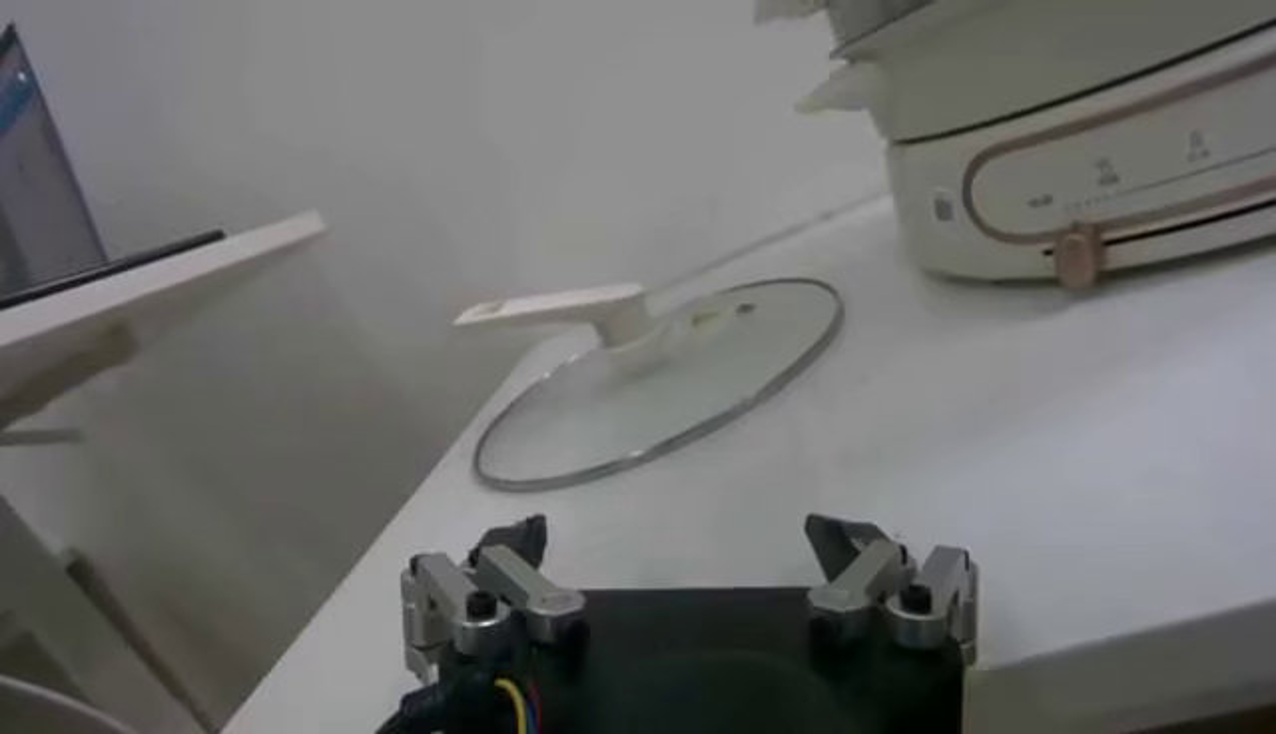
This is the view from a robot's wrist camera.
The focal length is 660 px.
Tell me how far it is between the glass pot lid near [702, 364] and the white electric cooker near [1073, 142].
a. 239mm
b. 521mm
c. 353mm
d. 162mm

a. 239mm

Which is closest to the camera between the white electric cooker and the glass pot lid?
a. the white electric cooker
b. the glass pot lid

a. the white electric cooker

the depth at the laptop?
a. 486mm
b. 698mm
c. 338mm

b. 698mm

